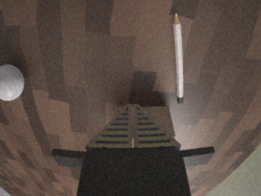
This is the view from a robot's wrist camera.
Q: how far r the fingers from the ball
In millimeters, please. A rough figure will do.
A: 151 mm
Q: Determine whether the pencil is positioned to the right of the gripper in the frame.
A: Yes
Q: How much approach distance remains between the fingertips and the pencil? In millimeters, please. A rough figure will do.
A: 52 mm
